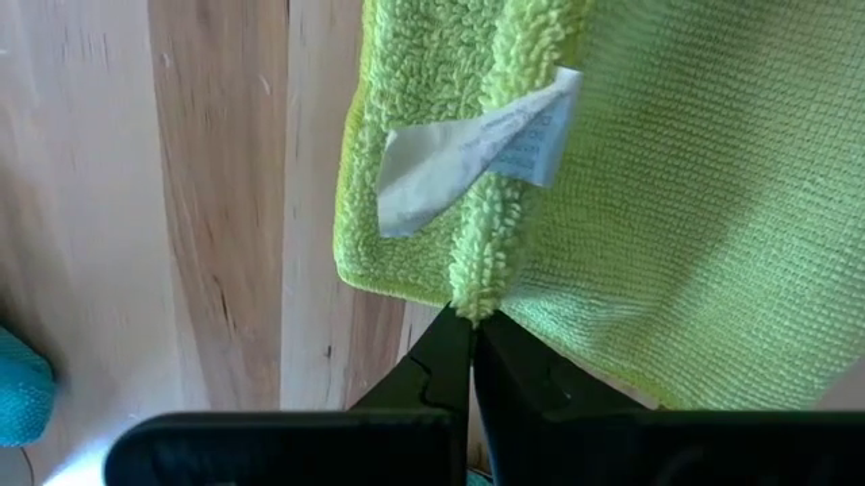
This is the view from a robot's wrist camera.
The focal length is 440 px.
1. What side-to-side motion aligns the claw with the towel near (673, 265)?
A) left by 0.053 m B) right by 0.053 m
B) right by 0.053 m
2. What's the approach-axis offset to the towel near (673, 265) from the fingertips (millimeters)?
11 mm
